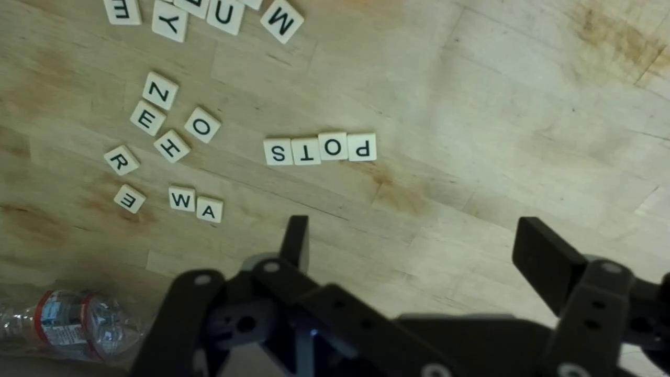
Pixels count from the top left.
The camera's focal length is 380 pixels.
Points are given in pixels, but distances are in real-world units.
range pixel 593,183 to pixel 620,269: 16.5 cm.
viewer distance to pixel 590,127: 23.5 cm.
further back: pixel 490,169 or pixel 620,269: Pixel 490,169.
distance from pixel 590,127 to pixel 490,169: 6.1 cm.
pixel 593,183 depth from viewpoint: 25.3 cm.
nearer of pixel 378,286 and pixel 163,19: Pixel 163,19.
